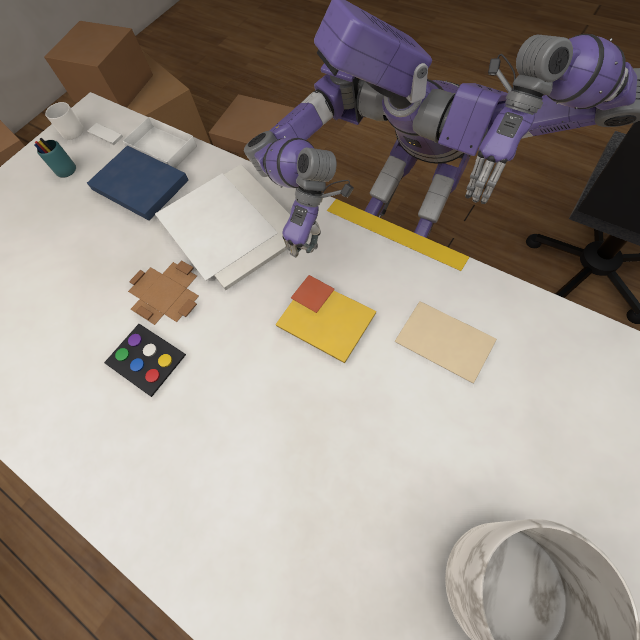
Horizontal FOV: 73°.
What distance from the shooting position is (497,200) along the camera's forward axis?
2197 millimetres

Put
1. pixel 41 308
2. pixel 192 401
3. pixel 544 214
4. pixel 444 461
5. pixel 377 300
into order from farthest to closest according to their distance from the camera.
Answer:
pixel 544 214, pixel 41 308, pixel 377 300, pixel 192 401, pixel 444 461

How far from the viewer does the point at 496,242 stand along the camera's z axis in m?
2.085

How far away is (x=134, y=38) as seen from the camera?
2.130 m

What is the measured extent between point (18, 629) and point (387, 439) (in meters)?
1.584

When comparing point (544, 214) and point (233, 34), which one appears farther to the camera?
point (233, 34)

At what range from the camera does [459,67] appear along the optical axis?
268.1 cm

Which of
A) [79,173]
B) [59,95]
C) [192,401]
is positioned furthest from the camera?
[59,95]

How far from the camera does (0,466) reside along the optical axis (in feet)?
5.976

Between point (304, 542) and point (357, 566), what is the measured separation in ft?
0.401

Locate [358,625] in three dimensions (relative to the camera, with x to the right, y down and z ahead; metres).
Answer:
(0.077, 0.614, 0.866)

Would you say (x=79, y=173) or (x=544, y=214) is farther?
(x=544, y=214)

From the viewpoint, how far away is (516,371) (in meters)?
1.065

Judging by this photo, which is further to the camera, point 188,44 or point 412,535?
point 188,44

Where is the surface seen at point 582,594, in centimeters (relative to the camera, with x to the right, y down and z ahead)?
(47.7, 49.9, 78.3)

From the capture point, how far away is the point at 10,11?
8.169 feet

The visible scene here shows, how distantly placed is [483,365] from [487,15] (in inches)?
114.33

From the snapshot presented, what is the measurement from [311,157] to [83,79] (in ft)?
5.996

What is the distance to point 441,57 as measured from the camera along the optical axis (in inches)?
107.87

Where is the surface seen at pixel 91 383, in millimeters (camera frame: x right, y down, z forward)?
(-615, 171, 1160)

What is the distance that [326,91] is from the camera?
1181 mm

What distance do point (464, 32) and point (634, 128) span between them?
2113 millimetres

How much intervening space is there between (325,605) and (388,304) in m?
0.718
